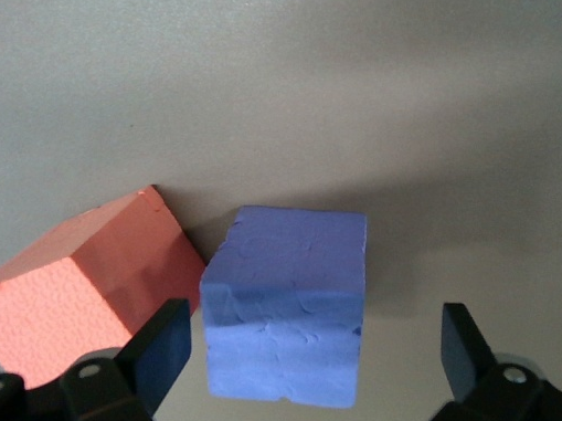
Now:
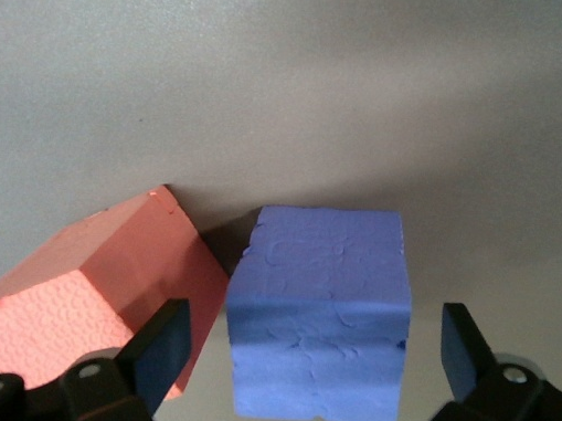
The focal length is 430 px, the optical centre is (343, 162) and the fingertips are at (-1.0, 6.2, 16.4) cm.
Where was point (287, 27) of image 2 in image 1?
[263, 44]
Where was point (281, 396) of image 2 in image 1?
[250, 377]
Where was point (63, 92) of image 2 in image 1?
[62, 99]
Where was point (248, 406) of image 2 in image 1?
[222, 386]
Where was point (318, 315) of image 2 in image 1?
[282, 302]
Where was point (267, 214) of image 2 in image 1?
[244, 214]
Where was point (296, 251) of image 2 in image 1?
[267, 246]
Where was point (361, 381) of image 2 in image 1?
[322, 365]
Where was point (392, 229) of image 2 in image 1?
[357, 228]
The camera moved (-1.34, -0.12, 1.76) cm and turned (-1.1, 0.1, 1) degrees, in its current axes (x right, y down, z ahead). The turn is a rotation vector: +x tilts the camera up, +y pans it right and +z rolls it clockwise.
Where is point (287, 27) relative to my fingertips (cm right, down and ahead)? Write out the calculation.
In image 1: (263, 44)
Lens distortion: small
Without the rotation = (263, 44) rotated by (1.1, -0.1, -1) degrees = (260, 36)
Shift in x = 260 − 287 = -27 px
Pixels from centre = 260 − 343 = -83 px
Depth = (focal length × move right − pixels from centre × move ahead) ÷ shift = (430 × (-1.34) − (-83) × 1.76) ÷ (-27) = (-576.2 − (-146.08)) ÷ (-27) = -430.12 ÷ (-27) = 15.9 cm
Right of the camera = (x − centre x) × depth ÷ focal length = (287 − 343) × 15.9 ÷ 430 = -2.1 cm
Down from the camera = (y − centre y) × depth ÷ focal length = (27 − 162) × 15.9 ÷ 430 = -5.0 cm
From the fingertips = (right, down, depth) − fingertips = (-2.1, -5.0, 15.9) − (-1.0, 6.2, 16.4) = (-1.1, -11.2, -0.5) cm
Between the fingers? no
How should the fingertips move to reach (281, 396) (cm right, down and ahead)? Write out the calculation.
In image 1: (250, 377)
Lens distortion: small
Without the rotation = (250, 377) rotated by (1.1, -0.1, -1) degrees = (254, 368)
Shift in y = 368 − 396 = -28 px
Pixels from centre = 368 − 162 = 206 px
Depth = (focal length × move down − pixels from centre × move ahead) ÷ shift = (430 × (-0.12) − 206 × 1.76) ÷ (-28) = (-51.6 − 362.56) ÷ (-28) = -414.16 ÷ (-28) = 14.8 cm
Right of the camera = (x − centre x) × depth ÷ focal length = (281 − 343) × 14.8 ÷ 430 = -2.1 cm
Down from the camera = (y − centre y) × depth ÷ focal length = (396 − 162) × 14.8 ÷ 430 = 8.1 cm
From the fingertips = (right, down, depth) − fingertips = (-2.1, 8.1, 14.8) − (-1.0, 6.2, 16.4) = (-1.1, 1.9, -1.6) cm
Between the fingers? maybe
